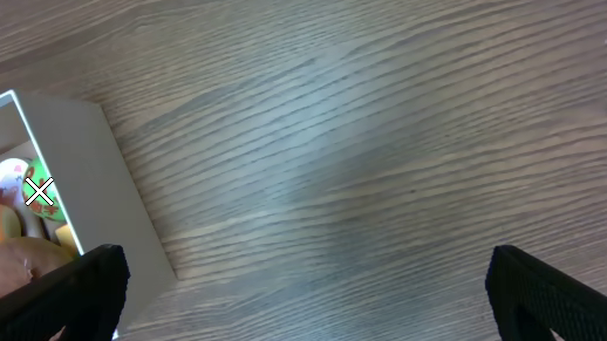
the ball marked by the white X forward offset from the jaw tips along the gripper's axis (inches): 6.9
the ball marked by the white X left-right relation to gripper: left
